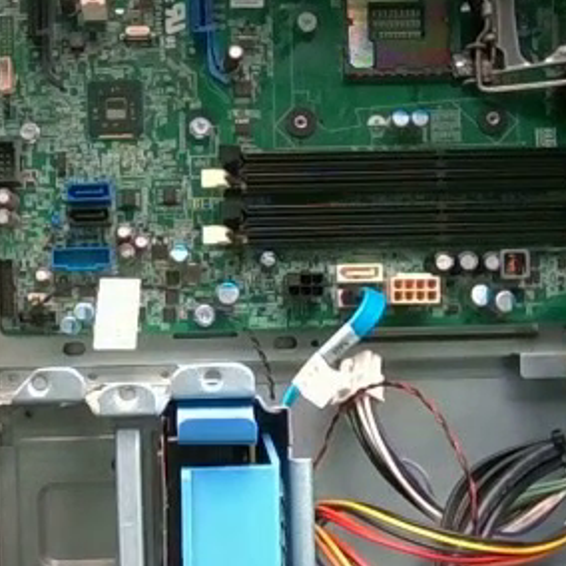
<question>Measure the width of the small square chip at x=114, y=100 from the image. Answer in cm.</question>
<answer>approx. 2.1 centimetres</answer>
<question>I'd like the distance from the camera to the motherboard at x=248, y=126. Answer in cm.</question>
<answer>approx. 30.4 centimetres</answer>
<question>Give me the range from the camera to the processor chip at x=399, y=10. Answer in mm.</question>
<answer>approx. 306 millimetres</answer>
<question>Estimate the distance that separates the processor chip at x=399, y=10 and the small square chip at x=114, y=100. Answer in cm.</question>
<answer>approx. 11.7 centimetres</answer>
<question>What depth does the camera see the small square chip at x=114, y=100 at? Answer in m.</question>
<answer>approx. 0.306 metres</answer>
